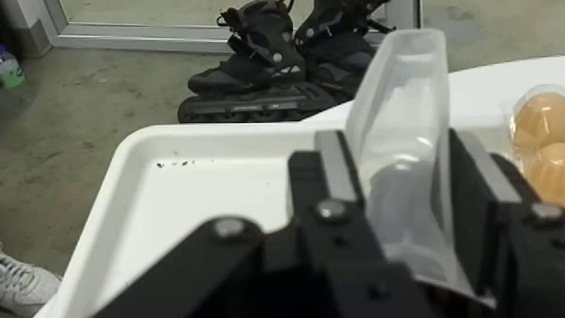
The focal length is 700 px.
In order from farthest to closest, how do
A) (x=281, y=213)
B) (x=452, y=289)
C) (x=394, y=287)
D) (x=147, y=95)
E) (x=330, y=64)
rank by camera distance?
1. (x=147, y=95)
2. (x=330, y=64)
3. (x=281, y=213)
4. (x=452, y=289)
5. (x=394, y=287)

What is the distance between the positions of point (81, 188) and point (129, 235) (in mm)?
1255

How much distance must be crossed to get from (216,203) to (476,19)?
162.5 cm

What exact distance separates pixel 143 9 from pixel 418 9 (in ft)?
3.200

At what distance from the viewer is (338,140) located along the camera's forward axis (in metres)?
0.165

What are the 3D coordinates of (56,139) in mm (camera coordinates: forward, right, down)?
(1878, -613, -54)

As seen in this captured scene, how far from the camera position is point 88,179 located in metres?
1.740

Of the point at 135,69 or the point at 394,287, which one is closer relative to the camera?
the point at 394,287

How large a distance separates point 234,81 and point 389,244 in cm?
156.5

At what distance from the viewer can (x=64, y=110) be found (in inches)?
77.51

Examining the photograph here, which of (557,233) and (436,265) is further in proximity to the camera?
(436,265)

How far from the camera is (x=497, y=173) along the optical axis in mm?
147

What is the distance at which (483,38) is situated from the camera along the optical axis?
6.255 feet

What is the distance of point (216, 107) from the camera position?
1693 mm

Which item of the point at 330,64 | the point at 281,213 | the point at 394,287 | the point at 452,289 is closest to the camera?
the point at 394,287

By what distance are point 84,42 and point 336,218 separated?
2189mm

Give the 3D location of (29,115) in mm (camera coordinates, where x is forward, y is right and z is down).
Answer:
(1978, -724, -125)

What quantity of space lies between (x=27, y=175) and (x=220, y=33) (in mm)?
679

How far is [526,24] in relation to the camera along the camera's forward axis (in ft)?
6.323

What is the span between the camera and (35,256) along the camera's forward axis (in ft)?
5.151

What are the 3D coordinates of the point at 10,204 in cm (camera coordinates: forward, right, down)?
(171.3, -66.9, 11.0)

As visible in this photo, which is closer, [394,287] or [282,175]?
[394,287]

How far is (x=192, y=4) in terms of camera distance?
2244mm
